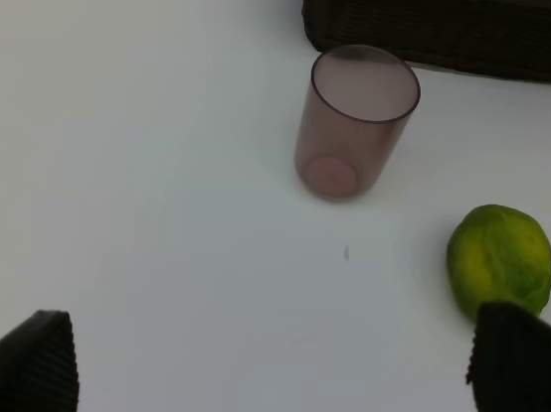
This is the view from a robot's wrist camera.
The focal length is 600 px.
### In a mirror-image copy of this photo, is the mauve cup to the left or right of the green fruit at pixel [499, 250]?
Right.

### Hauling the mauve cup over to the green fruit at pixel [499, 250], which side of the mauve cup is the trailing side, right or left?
Left.

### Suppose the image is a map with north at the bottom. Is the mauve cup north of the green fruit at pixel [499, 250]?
No.

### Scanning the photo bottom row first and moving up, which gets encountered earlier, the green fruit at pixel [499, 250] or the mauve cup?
The green fruit.

